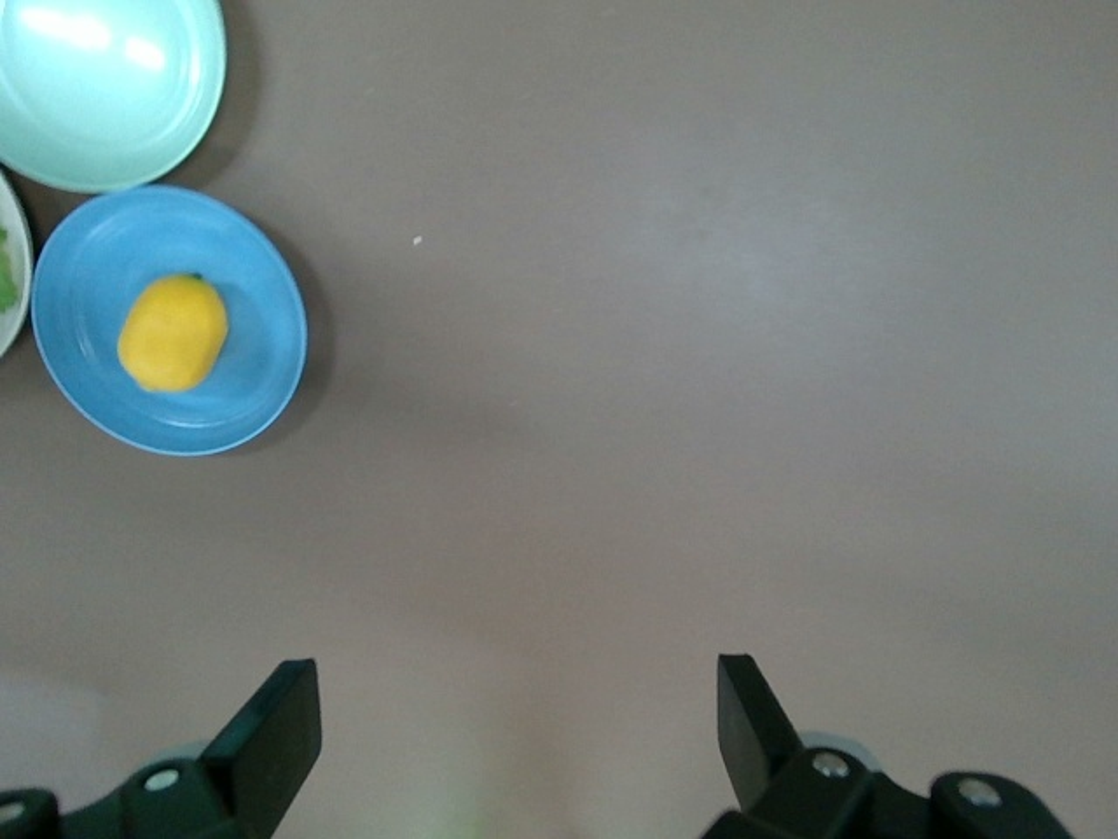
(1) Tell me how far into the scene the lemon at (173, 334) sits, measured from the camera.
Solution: That's 18 in.
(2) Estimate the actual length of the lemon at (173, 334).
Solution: 3 in.
